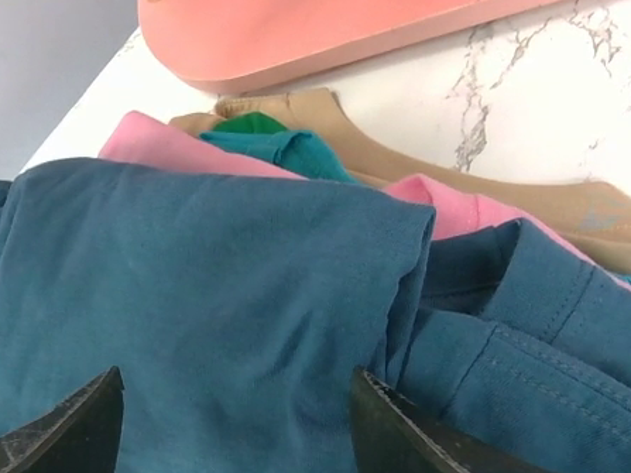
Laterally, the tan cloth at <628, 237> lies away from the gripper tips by 15 cm to the right.
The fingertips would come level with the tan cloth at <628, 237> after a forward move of 7 cm.
